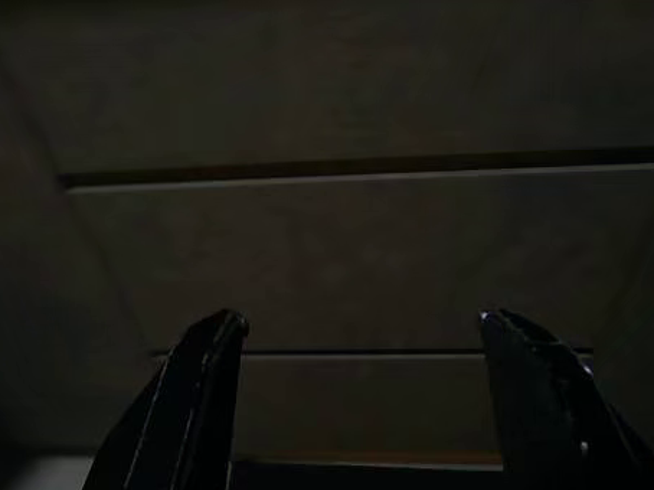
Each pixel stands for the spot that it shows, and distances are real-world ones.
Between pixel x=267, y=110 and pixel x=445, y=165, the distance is 13.5 centimeters.
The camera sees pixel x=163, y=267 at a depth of 52.4 centimeters.
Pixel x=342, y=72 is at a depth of 38.6 centimeters.
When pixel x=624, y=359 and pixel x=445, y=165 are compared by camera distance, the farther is pixel x=624, y=359.
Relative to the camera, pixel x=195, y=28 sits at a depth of 37.2 centimeters.
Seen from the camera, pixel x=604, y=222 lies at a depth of 46.0 centimeters.
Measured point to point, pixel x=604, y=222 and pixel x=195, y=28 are 33.5 centimeters apart.
